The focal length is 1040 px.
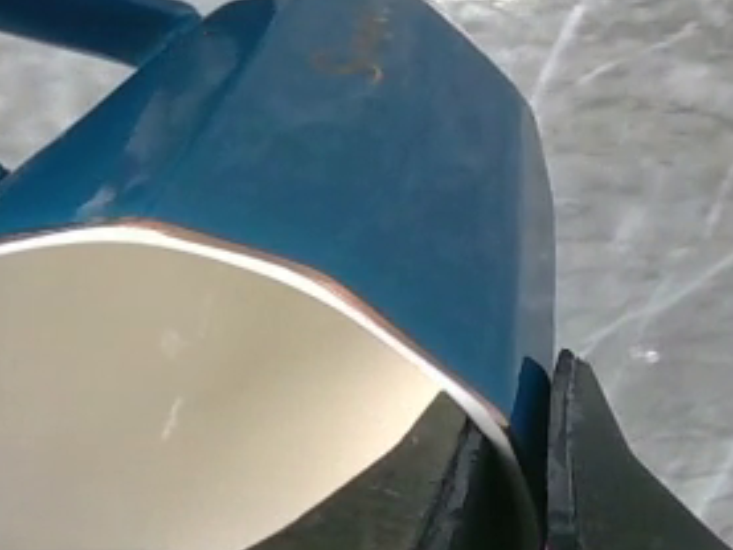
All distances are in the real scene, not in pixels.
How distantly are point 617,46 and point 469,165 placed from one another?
0.24 m

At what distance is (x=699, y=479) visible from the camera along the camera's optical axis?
1.216 feet

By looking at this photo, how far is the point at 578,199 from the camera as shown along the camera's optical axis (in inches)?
14.56

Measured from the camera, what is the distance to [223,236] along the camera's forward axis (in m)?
0.11

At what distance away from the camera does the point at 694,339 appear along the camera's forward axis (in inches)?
14.35

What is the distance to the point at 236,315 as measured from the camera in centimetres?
17.7

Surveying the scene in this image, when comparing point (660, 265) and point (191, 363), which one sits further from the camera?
point (660, 265)

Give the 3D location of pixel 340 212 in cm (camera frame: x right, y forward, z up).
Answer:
(-0.3, 11.9, 0.7)

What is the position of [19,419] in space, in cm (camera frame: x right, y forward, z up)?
(-4.6, 15.3, -2.0)

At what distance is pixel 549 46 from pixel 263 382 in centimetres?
22.8

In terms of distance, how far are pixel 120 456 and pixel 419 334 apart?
0.233 feet

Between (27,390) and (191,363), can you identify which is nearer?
(27,390)

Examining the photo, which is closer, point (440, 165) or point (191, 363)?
point (440, 165)

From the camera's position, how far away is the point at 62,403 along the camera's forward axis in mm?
158

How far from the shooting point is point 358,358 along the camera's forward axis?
0.18m

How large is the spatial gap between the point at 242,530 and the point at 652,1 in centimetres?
25.7

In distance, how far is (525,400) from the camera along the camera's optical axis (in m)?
0.12

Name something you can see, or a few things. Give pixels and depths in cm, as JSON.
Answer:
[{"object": "dark blue mug", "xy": [265, 199], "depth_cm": 11.6}]
